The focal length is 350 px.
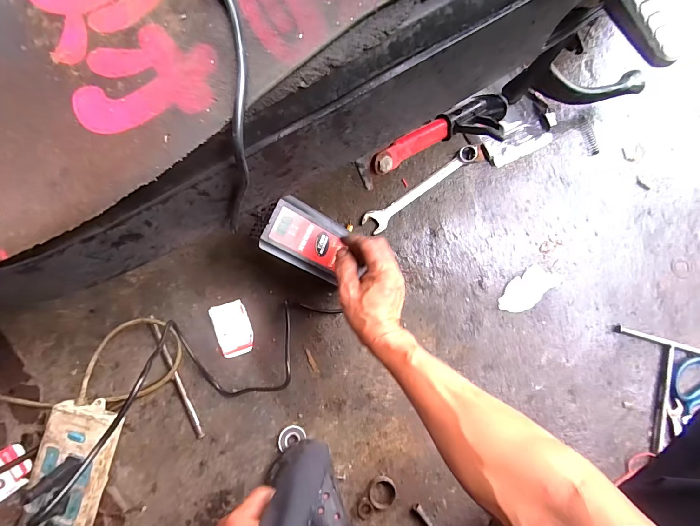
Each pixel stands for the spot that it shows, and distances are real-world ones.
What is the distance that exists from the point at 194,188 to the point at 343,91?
118mm

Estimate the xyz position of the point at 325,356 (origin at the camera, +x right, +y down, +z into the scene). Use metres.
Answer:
(-0.039, 0.150, 0.560)

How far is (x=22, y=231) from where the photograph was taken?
0.199 meters

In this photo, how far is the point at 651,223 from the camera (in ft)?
2.022

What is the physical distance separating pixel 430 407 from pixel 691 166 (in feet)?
2.289

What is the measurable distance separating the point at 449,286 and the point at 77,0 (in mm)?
538

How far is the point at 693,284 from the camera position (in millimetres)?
599

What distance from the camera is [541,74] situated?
565 millimetres

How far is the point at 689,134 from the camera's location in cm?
64.8

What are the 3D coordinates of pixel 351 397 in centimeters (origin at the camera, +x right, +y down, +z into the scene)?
(0.3, 21.3, 55.3)

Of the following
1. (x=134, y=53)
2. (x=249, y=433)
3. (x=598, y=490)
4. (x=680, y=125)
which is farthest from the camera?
(x=680, y=125)

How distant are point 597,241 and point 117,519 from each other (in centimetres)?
85.0

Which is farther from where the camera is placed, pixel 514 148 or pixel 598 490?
pixel 514 148

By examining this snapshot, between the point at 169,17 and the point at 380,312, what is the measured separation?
305mm

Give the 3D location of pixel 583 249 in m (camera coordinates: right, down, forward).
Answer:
(0.403, -0.023, 0.603)

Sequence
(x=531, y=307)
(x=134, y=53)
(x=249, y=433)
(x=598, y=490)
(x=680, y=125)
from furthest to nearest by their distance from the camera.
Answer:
1. (x=680, y=125)
2. (x=531, y=307)
3. (x=249, y=433)
4. (x=598, y=490)
5. (x=134, y=53)

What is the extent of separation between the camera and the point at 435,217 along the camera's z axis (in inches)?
23.57

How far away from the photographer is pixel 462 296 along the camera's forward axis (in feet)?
1.915

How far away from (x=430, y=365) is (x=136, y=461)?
17.70 inches

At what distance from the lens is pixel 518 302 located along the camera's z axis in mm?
583

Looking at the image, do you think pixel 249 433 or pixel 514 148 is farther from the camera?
pixel 514 148

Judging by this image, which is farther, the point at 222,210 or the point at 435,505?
the point at 435,505

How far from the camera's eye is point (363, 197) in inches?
23.54
